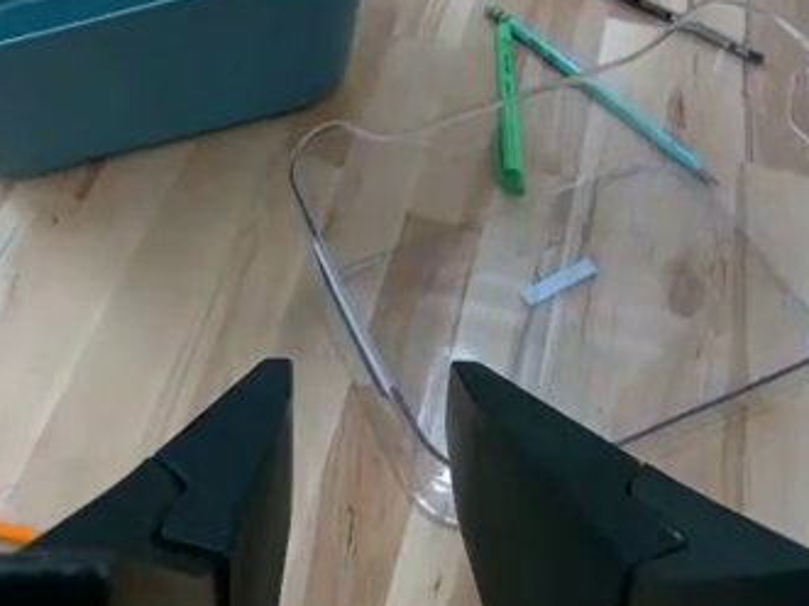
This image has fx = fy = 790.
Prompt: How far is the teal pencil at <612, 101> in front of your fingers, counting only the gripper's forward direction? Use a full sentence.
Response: Along the gripper's pointing direction, the teal pencil at <612, 101> lies ahead of the fingertips by 39.5 cm.

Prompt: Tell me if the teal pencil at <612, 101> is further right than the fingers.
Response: yes

